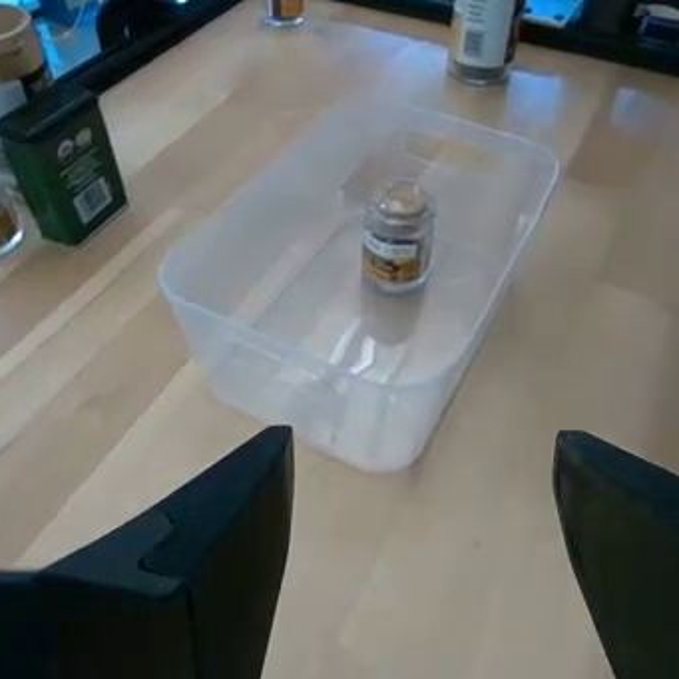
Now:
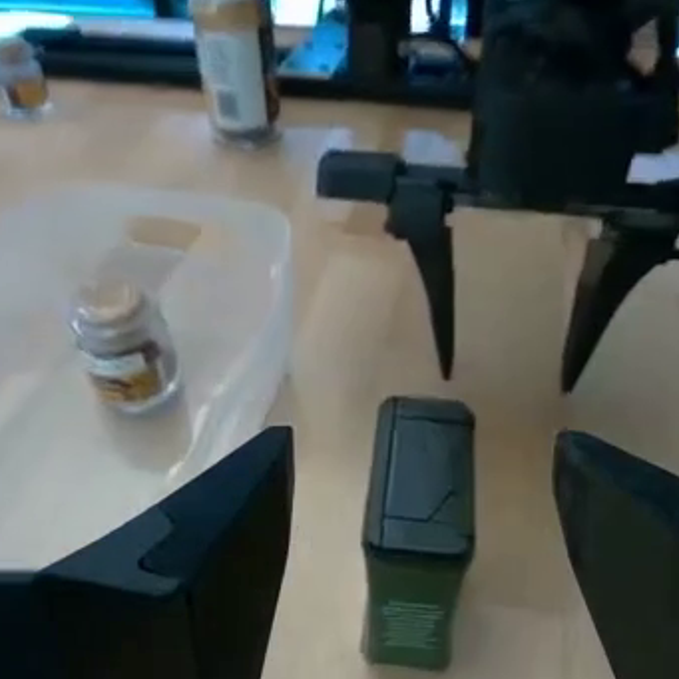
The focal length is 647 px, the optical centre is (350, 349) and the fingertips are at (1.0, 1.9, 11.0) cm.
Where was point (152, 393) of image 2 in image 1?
[411, 278]
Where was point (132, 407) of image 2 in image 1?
[391, 286]
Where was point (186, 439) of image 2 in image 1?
[417, 321]
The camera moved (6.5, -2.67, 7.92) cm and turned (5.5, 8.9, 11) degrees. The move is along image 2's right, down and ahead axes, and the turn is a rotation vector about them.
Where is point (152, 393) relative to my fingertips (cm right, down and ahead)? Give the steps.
Same point in image 1: (411, 278)
Lens distortion: small
Without the rotation = (411, 278) rotated by (-5.5, -8.9, -11) degrees = (302, 340)
Parallax in x = 302 - 152 = 150 px
Pixels from centre = 302 - 350 = -48 px
Depth = (focal length * move right - pixels from centre * move ahead) / parallax = (647 * 6.5 - (-48) * 7.92) / 150 = (4205.5 - (-380.16)) / 150 = 4585.66 / 150 = 30.6 cm
Right of the camera = (x - centre x) * depth / focal length = (152 - 350) * 30.6 / 647 = -9.4 cm
Down from the camera = (y - centre y) * depth / focal length = (393 - 349) * 30.6 / 647 = 2.1 cm
From the fingertips = (right, down, depth) - fingertips = (-9.4, 2.1, 30.6) - (1.0, 1.9, 11.0) = (-10.4, 0.2, 19.6) cm
Between the fingers? no
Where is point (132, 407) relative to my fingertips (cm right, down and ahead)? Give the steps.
Same point in image 1: (391, 286)
Lens distortion: small
Without the rotation = (391, 286) rotated by (-5.5, -8.9, -11) degrees = (284, 351)
Parallax in x = 284 - 132 = 152 px
Pixels from centre = 284 - 350 = -66 px
Depth = (focal length * move right - pixels from centre * move ahead) / parallax = (647 * 6.5 - (-66) * 7.92) / 152 = (4205.5 - (-522.72)) / 152 = 4728.22 / 152 = 31.1 cm
Right of the camera = (x - centre x) * depth / focal length = (132 - 350) * 31.1 / 647 = -10.5 cm
Down from the camera = (y - centre y) * depth / focal length = (407 - 349) * 31.1 / 647 = 2.8 cm
From the fingertips = (right, down, depth) - fingertips = (-10.5, 2.8, 31.1) - (1.0, 1.9, 11.0) = (-11.5, 0.9, 20.1) cm
Between the fingers? no
